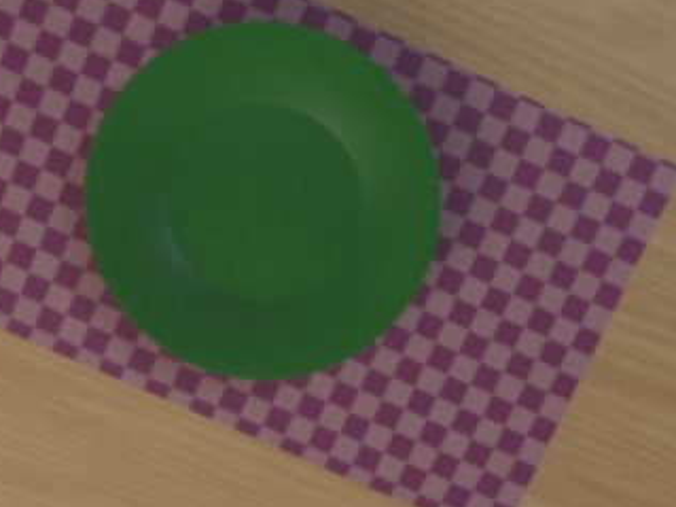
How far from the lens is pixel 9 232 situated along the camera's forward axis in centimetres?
40.5

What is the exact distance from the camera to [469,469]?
1.353 feet

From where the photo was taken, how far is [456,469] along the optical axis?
41.3 cm

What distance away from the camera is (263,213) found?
39.9 cm

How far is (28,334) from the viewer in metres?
0.409

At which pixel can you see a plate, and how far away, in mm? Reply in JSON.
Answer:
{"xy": [261, 200], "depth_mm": 398}

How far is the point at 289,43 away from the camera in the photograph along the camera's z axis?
0.382m

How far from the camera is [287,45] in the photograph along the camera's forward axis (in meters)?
0.382
